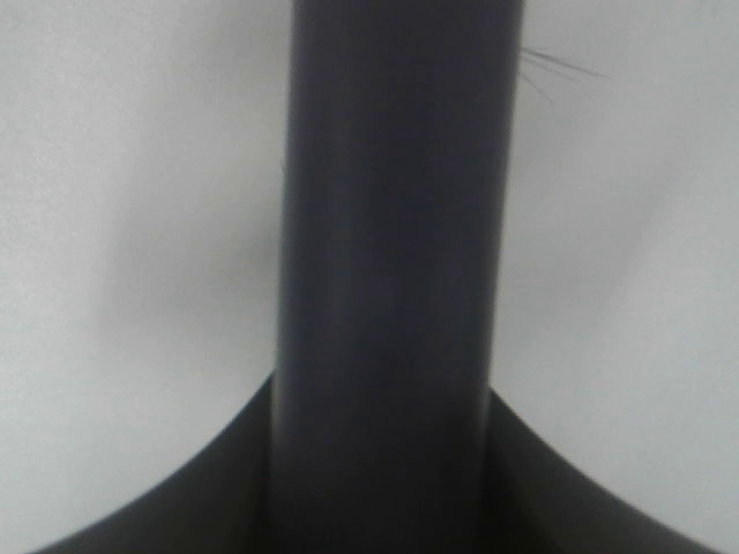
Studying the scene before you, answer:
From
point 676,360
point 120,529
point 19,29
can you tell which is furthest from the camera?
point 676,360

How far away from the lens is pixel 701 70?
187mm

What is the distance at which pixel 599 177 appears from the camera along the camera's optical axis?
18.9 cm

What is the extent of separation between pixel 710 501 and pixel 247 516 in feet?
0.820

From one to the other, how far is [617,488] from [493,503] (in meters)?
0.183

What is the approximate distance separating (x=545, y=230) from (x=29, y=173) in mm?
150

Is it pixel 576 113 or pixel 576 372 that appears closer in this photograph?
pixel 576 113

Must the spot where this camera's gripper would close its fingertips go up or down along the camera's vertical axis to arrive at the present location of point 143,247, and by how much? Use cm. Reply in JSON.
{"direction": "up", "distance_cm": 3.4}

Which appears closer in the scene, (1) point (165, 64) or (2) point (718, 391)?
(1) point (165, 64)

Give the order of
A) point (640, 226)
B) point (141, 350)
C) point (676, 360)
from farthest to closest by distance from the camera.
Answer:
point (676, 360) > point (640, 226) > point (141, 350)

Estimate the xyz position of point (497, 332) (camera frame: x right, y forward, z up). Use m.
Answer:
(0.043, 0.196, -0.026)

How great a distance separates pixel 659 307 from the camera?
210 mm

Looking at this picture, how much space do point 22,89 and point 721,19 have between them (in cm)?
20.3

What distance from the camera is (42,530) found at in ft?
0.580

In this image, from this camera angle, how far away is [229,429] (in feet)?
0.291

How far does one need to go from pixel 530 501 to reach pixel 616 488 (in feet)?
0.617

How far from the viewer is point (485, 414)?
0.095 metres

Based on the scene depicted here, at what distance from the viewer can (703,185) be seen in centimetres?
20.0

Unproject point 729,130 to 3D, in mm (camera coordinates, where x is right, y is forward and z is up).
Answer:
(121, 196, 42)

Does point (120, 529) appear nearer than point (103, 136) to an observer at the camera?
Yes

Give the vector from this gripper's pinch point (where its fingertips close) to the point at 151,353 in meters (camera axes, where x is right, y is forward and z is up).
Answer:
(-0.063, 0.048, 0.003)

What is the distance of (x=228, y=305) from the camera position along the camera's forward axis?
0.169 metres

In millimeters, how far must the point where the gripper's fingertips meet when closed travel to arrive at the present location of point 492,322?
83

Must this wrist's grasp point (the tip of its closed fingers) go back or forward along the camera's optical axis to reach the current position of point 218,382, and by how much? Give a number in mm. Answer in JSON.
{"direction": "forward", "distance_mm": 55}

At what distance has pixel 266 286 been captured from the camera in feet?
0.561

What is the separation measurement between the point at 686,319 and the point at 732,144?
0.208 feet

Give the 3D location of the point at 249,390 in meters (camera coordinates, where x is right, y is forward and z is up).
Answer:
(-0.037, 0.180, -0.041)
